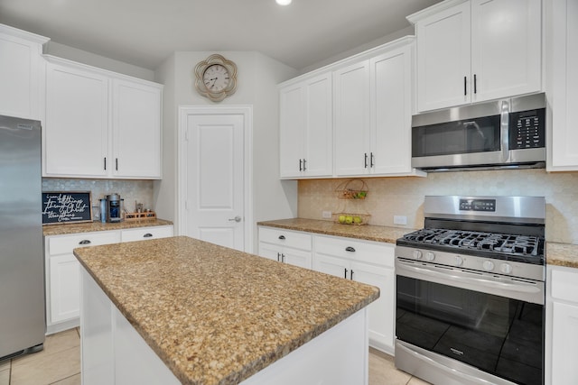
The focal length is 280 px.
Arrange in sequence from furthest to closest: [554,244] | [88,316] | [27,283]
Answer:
1. [27,283]
2. [554,244]
3. [88,316]

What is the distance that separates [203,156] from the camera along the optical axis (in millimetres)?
3133

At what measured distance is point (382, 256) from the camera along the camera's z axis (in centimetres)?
214

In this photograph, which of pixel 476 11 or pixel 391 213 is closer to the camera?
pixel 476 11

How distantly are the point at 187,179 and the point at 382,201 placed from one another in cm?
206

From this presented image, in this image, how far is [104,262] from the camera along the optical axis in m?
1.30

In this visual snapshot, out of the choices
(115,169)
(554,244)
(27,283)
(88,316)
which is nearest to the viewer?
(88,316)

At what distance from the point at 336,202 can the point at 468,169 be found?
135cm

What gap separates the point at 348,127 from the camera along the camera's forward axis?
2676mm

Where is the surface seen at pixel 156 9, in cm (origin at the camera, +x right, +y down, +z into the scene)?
(-110, -152, 236)

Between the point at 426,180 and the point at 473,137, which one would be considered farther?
the point at 426,180

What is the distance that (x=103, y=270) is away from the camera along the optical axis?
1172mm

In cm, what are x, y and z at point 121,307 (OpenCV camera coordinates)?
(-49, 34, 83)

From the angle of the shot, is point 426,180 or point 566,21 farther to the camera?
point 426,180

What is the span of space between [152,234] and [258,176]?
1288 millimetres

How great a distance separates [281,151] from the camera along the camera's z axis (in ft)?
10.8

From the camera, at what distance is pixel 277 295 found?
90 cm

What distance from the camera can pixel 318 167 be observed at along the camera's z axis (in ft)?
9.59

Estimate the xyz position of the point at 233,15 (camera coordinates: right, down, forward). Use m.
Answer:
(-0.48, -1.53, 2.46)

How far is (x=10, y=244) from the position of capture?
2156mm

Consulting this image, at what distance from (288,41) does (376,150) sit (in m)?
1.47

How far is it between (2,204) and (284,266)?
7.48 ft

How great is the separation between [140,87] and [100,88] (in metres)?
0.39
